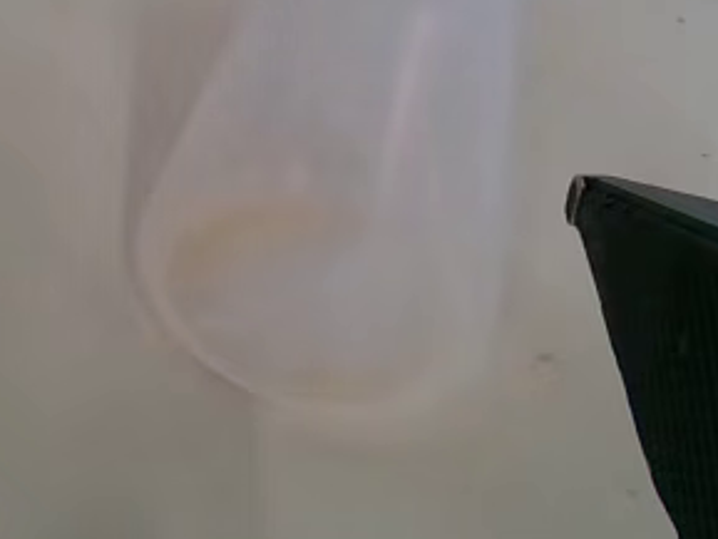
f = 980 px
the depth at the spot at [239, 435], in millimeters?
218 millimeters
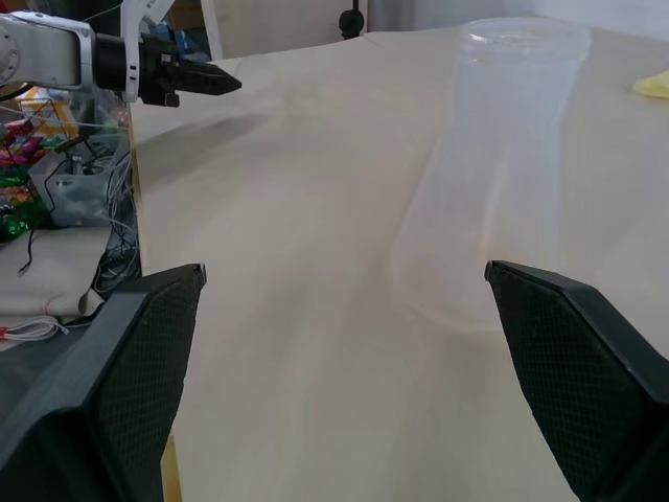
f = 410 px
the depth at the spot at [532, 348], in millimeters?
81 millimeters
